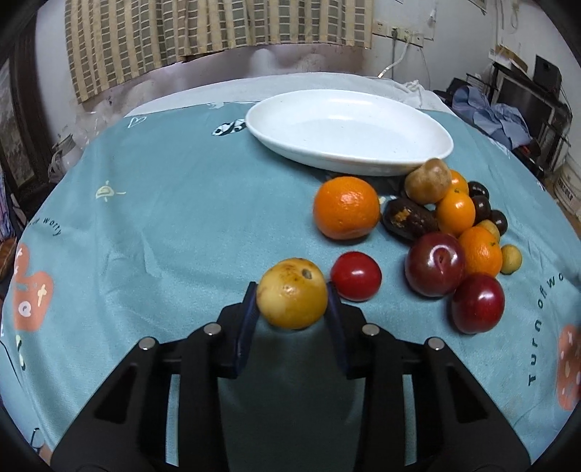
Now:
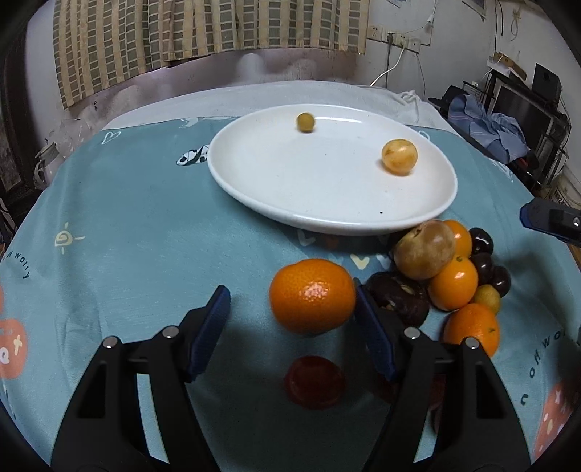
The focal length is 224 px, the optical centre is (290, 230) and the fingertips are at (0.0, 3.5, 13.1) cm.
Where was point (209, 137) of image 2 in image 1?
[239, 115]
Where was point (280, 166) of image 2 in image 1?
[305, 133]
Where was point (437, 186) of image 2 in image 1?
[436, 143]
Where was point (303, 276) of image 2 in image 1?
[342, 187]
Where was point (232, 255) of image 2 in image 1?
[273, 192]
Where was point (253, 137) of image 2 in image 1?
[279, 113]
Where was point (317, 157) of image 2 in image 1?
[336, 128]
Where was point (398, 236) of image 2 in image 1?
[407, 174]
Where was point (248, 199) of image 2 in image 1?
[287, 145]
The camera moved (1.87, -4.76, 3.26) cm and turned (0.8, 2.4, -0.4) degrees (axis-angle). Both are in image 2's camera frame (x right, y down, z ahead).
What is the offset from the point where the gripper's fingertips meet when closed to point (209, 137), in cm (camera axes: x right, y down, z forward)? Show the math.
In image 1: (239, 115)
Lens distortion: too large to triangulate
Depth ≈ 26.7 cm
Right of the camera ≈ -10.8 cm
Down from the camera ≈ -12.4 cm
From the fingertips = (right, down, depth) - fingertips = (-10.8, -12.4, 26.7) - (0.0, 3.5, 13.1) = (-10.8, -15.9, 13.6) cm
Between the fingers? no
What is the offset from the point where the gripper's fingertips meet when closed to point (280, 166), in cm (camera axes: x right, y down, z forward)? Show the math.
In image 1: (305, 133)
Lens distortion: too large to triangulate
Depth ≈ 22.3 cm
Right of the camera ≈ -1.1 cm
Down from the camera ≈ -6.6 cm
From the fingertips = (right, down, depth) - fingertips = (-1.1, -6.6, 22.3) - (0.0, 3.5, 13.1) = (-1.1, -10.1, 9.2) cm
Between the fingers? no
